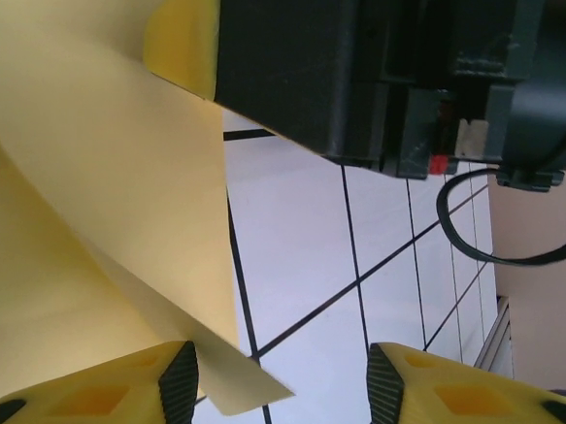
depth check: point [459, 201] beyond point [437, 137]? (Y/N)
Y
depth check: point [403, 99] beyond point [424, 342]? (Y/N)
N
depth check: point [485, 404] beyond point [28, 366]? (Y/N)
N
